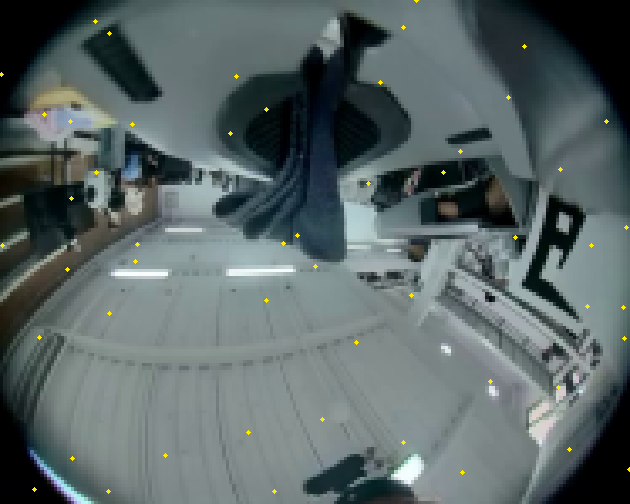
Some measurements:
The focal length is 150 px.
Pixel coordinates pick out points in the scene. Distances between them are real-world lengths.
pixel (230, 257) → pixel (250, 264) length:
0.88 m
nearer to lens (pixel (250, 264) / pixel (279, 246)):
Pixel (250, 264)
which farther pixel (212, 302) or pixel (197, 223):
Pixel (197, 223)
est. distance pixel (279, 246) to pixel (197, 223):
3.39 m
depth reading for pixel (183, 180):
1.91 m
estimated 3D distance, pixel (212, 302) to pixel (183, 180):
2.11 m
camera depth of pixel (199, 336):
1.47 m
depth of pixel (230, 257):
3.54 m
